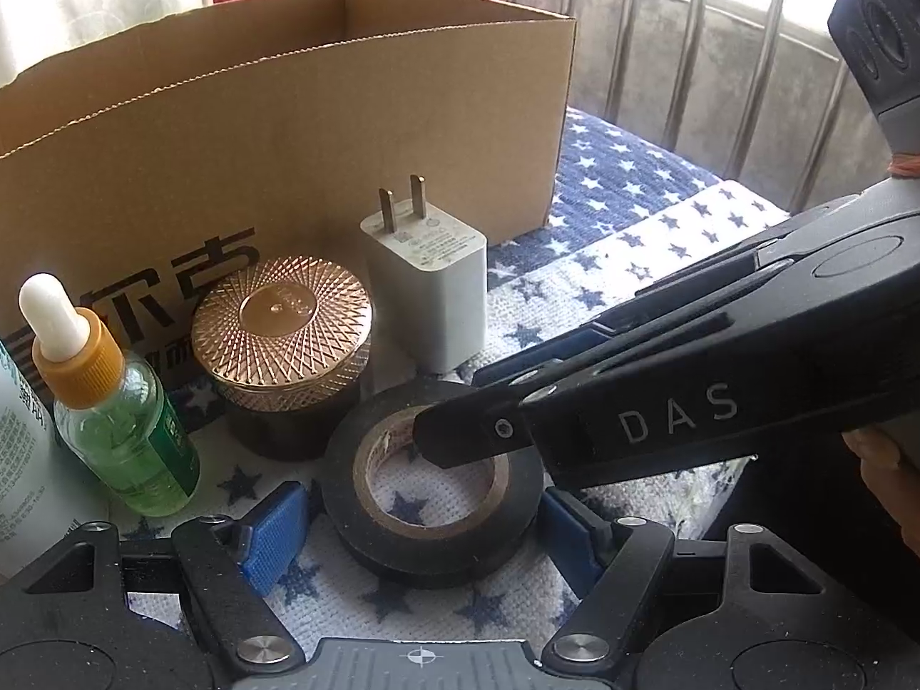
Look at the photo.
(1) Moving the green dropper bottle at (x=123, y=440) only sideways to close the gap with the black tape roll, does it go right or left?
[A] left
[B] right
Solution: B
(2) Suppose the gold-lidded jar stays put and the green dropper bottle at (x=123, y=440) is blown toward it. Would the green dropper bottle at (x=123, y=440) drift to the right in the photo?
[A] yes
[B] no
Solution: A
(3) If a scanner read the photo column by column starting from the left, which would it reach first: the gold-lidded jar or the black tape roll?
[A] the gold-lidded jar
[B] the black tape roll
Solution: A
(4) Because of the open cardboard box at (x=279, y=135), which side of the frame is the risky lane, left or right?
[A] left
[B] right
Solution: A
